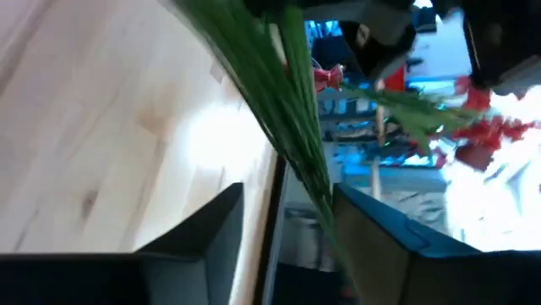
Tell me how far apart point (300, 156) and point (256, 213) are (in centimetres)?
30.0

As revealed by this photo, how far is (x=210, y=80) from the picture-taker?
30.1 cm

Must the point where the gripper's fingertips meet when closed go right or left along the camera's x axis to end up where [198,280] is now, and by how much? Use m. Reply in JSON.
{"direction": "left", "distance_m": 0.024}

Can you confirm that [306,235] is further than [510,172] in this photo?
No

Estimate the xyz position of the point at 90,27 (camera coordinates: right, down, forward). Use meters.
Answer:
(-0.121, -0.082, 0.184)

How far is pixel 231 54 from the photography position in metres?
0.107

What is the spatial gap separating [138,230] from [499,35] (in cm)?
25.7

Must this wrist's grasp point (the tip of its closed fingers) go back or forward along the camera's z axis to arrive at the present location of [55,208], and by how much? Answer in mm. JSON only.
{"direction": "forward", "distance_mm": 57}

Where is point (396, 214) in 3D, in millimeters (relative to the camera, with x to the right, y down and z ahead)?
(36, 18, 78)

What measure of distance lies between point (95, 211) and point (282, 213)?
300mm

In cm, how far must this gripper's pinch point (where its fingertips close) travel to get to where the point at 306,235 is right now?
326.0

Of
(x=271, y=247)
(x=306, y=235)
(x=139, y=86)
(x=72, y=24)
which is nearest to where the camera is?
(x=72, y=24)

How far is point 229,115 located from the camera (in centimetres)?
33.6

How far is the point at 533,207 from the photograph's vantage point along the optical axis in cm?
393.0

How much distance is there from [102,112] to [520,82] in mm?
241

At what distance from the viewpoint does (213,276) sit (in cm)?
6.3

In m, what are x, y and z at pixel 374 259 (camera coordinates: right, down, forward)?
(0.029, 0.031, 0.076)

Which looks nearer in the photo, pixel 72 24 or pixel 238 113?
pixel 72 24

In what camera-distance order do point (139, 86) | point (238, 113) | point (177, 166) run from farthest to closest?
point (238, 113), point (177, 166), point (139, 86)

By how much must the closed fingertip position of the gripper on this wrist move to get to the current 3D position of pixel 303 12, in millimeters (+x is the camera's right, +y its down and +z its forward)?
(5, -79, 11)

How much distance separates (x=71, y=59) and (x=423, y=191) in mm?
5227

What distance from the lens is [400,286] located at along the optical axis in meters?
0.065

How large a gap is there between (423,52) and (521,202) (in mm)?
2663

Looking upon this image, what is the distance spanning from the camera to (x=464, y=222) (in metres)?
4.185

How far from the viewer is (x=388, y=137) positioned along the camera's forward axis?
3.487 m

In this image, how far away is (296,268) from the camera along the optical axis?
7.281ft

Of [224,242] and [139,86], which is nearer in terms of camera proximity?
[224,242]
